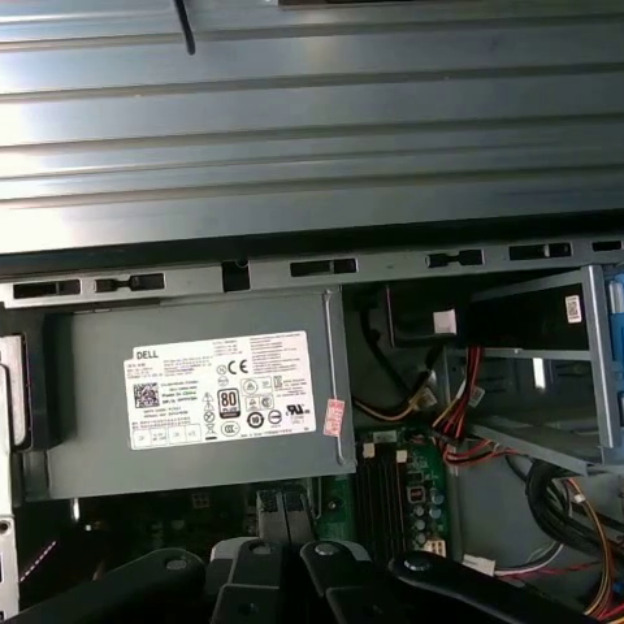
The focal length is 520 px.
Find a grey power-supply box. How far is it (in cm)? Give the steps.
Position in the image: (189, 393)
Opposite edges: (60, 403), (348, 379)
Apparent size = sqrt((348 - 60)**2 + (403 - 379)**2) = 289 px
True size ~ 12.0 cm
Distance = focal length * true size / apparent size = 520 * 12.0 / 289 = 21.6 cm
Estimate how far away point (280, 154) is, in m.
0.380
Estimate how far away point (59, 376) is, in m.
0.212
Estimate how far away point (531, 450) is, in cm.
26.9
